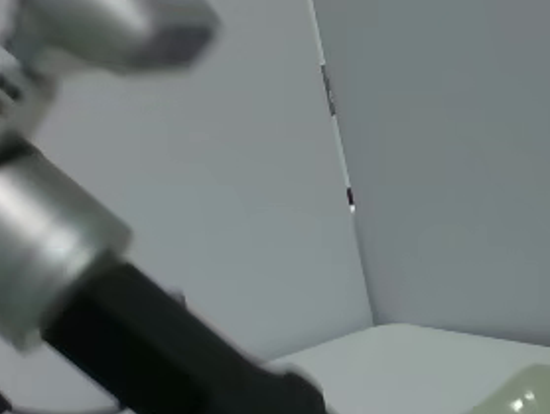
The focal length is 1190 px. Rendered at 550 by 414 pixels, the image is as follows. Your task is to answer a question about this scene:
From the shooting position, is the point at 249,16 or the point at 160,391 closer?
the point at 160,391

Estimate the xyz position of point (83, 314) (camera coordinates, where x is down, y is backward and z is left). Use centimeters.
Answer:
(3.7, -40.8, 6.5)

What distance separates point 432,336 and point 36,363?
307 millimetres

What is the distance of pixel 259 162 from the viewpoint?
0.983 metres

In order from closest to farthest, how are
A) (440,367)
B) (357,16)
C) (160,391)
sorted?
(160,391)
(440,367)
(357,16)

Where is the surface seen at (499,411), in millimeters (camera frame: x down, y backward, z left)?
(96, -558, -106)

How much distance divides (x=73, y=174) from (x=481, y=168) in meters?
0.306

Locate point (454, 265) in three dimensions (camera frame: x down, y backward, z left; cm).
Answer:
(4.6, -93.2, -14.1)

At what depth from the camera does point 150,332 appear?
403 millimetres

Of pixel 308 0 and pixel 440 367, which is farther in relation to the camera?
pixel 308 0

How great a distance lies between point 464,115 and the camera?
2.888 ft

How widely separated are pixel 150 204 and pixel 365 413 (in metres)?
0.261

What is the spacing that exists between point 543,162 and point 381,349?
8.30 inches

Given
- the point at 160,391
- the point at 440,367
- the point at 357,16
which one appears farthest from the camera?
the point at 357,16

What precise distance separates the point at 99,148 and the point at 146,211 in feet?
0.203

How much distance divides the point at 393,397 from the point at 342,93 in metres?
0.301

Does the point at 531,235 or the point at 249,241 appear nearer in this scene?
the point at 531,235

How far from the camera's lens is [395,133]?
0.953 m

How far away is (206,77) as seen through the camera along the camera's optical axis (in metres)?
0.957

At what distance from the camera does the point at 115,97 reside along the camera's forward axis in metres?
0.920

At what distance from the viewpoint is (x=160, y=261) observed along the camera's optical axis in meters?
0.943

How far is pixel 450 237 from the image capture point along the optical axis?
92.8 centimetres

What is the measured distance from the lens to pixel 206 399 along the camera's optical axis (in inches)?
15.53
